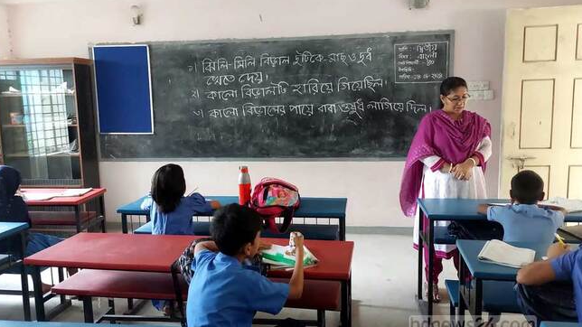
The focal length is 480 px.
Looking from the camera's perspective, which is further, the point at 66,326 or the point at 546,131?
the point at 546,131

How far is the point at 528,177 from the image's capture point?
2259 millimetres

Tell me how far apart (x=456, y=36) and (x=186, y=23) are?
2630 millimetres

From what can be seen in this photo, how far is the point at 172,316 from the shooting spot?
242 cm

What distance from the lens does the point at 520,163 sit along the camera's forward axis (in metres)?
4.18

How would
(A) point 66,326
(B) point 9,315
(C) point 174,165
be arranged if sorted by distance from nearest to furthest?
1. (A) point 66,326
2. (C) point 174,165
3. (B) point 9,315

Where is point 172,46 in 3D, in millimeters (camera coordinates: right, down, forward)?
(-1207, -1188, 4836)

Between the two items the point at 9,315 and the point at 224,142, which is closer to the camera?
the point at 9,315

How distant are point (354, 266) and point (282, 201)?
136 cm

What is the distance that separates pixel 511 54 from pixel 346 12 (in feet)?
4.99

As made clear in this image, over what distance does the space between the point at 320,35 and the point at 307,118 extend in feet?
2.67

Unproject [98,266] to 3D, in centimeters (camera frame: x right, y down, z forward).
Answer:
(-86, 46, 213)

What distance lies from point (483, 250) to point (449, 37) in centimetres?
297

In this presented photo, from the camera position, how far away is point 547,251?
6.45ft

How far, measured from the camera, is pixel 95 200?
457cm

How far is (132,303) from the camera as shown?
3164mm

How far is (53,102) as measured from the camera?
5104 mm

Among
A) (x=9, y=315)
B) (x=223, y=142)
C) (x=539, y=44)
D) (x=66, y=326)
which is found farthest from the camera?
(x=223, y=142)

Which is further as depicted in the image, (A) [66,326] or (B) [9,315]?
(B) [9,315]

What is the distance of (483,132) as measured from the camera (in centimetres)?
317

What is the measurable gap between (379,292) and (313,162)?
1.76m

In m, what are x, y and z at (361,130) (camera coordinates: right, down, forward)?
(0.70, -0.33, 4.71)

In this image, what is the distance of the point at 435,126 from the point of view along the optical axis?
10.4 ft
